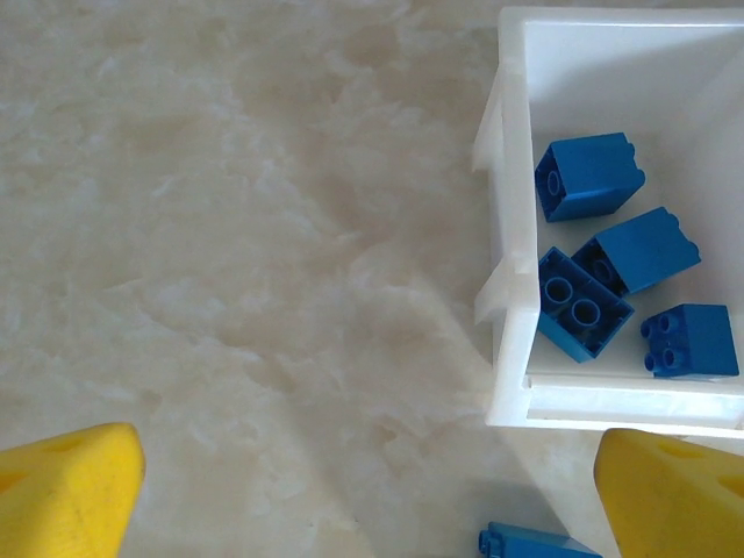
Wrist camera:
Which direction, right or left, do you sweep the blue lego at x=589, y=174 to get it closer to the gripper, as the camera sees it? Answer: left
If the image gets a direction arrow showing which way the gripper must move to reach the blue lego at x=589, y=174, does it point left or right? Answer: right
